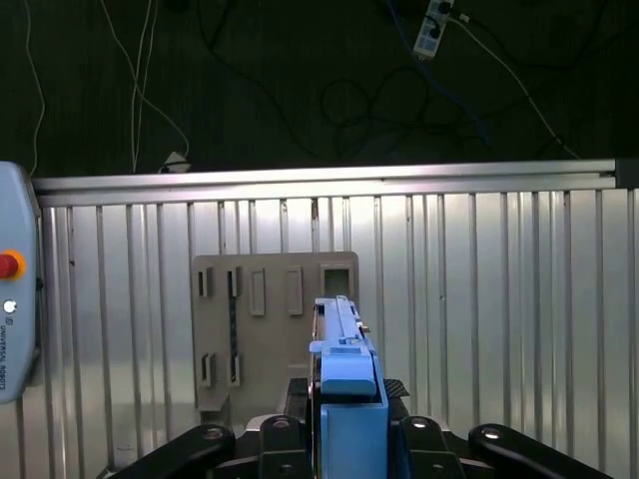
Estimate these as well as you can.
Report the depth value at the spot at (235, 47).
A) 4.4 ft B) 2.9 ft C) 1.9 ft D) 1.3 ft
Answer:
A
Report the depth value at the grey moulded plastic fixture at (275, 329).
A) 0.8 ft B) 1.6 ft
Answer:
B
Report the depth value at the spot at (206, 192).
A) 4.7 ft B) 1.0 ft C) 2.8 ft D) 1.7 ft
Answer:
D
